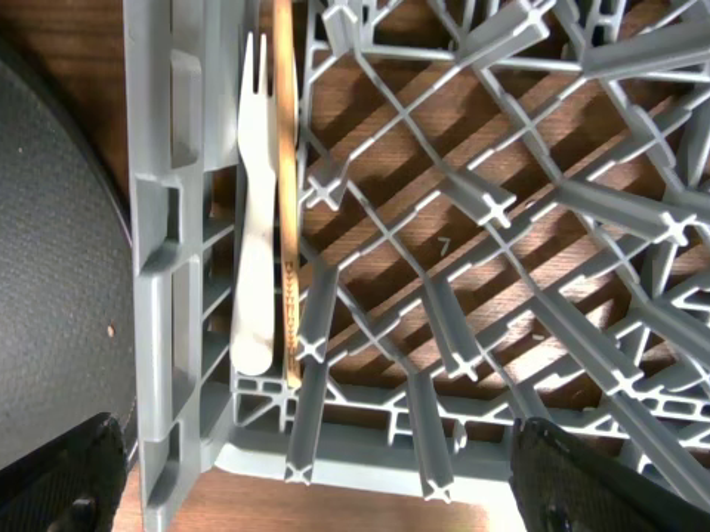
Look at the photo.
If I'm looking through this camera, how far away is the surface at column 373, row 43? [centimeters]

I'd say 20.9 centimeters.

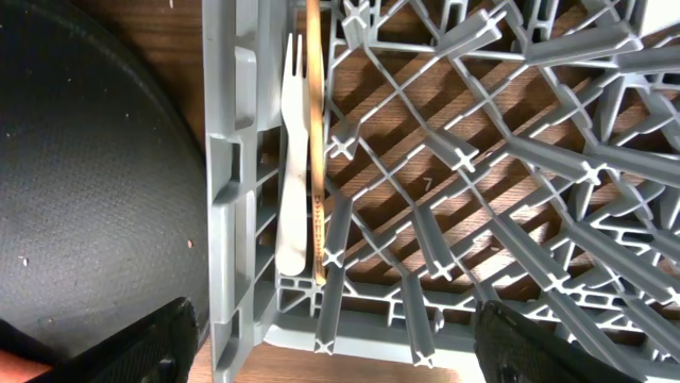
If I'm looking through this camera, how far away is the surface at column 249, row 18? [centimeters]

I'd say 16.8 centimeters.

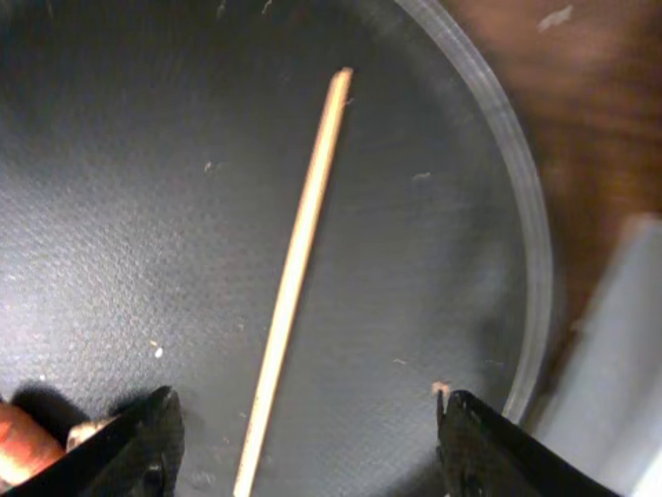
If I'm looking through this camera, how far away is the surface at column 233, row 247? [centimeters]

I'd say 23.1 centimeters.

